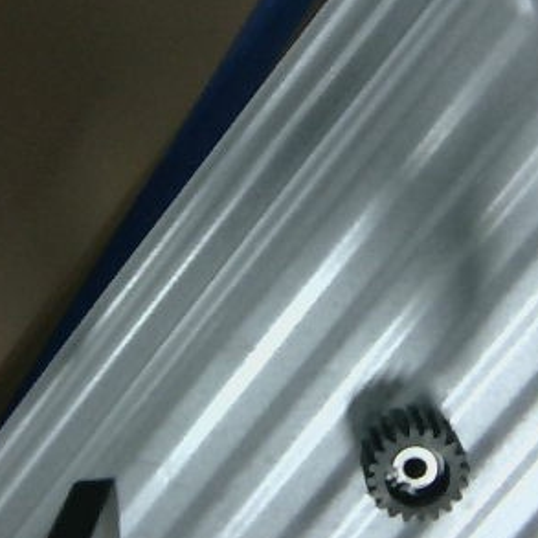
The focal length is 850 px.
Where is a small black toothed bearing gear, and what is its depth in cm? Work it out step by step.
Position in the image: (412, 454)
Edges: (386, 412), (438, 515)
Size in pixels = √((438 − 386)² + (515 − 412)²) = 115 px
True size ≈ 2.3 cm
Depth = focal length × true size ÷ size in pixels = 850 × 2.3 ÷ 115 = 17.0 cm
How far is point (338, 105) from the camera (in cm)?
17.6
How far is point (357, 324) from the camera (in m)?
0.18
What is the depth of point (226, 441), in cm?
18.6
